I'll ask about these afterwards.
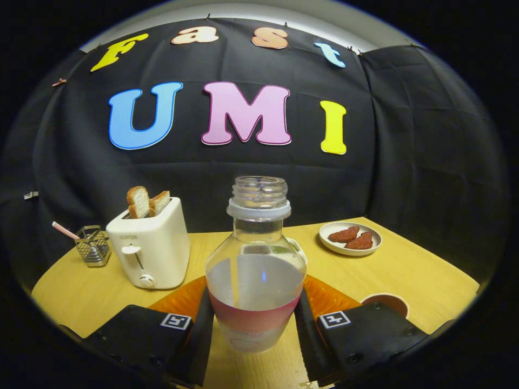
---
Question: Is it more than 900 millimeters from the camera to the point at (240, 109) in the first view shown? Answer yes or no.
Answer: no

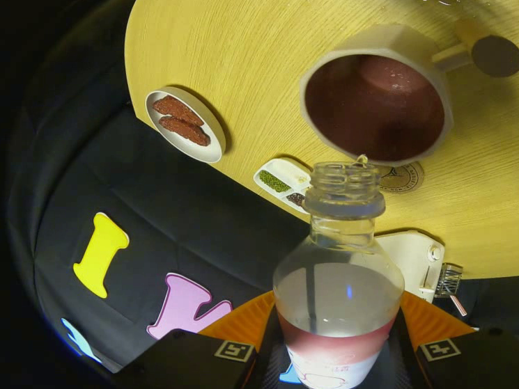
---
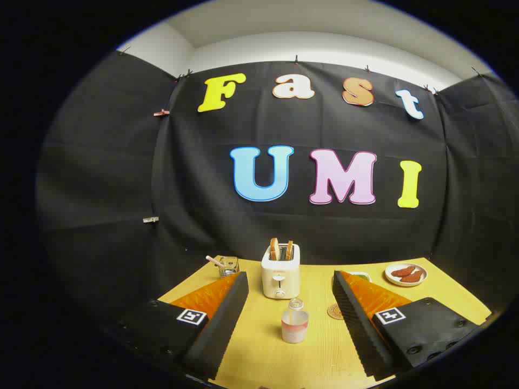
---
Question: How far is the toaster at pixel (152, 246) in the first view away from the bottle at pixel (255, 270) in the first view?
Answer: 227 millimeters

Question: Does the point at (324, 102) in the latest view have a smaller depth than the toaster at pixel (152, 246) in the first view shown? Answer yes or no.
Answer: no

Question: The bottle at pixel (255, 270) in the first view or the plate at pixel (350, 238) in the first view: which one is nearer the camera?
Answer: the bottle

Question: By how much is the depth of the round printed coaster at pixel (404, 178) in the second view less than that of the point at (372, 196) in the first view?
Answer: 683 millimeters

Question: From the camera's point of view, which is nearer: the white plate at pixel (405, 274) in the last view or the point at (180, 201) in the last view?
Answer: the white plate at pixel (405, 274) in the last view

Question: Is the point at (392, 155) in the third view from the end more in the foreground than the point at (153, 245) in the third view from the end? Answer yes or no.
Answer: no

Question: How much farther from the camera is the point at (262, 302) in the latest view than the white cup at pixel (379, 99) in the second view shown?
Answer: 324 millimeters

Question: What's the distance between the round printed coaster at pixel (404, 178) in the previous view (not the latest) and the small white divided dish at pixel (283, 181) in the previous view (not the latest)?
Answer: 226 millimeters

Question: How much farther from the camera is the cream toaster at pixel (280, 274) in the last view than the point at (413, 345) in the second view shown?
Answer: 410 millimeters

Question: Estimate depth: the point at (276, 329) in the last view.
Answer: 338 millimeters

